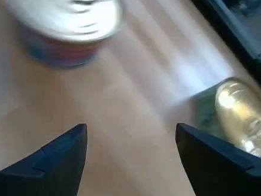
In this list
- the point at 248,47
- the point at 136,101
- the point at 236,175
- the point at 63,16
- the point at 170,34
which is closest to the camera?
the point at 236,175

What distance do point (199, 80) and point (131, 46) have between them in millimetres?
97

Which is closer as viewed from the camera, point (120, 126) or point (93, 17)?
point (93, 17)

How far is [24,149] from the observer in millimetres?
128

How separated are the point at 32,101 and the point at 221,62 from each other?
0.829ft

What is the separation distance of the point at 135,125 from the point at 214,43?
0.198 metres

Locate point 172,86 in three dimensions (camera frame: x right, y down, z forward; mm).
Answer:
(46, -13, 219)

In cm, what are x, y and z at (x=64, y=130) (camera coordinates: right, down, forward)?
(-5.0, 2.5, 14.6)

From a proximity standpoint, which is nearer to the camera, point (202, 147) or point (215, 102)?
point (202, 147)

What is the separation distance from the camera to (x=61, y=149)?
7.2 cm

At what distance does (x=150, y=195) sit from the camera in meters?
0.159

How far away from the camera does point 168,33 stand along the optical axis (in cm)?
25.3

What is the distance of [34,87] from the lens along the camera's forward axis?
14.6 cm

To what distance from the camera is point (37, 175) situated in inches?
2.07

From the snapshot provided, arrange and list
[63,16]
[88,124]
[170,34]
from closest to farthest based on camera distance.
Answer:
[63,16], [88,124], [170,34]

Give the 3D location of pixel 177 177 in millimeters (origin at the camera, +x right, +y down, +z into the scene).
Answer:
(42, 71, 178)

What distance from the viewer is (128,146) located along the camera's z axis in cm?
16.6

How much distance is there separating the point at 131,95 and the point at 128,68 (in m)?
0.031

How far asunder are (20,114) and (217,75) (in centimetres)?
24.0

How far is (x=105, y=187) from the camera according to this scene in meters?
0.144

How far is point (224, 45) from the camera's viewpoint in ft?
1.005

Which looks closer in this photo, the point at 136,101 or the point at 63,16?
the point at 63,16

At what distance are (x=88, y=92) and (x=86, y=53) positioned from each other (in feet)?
0.115
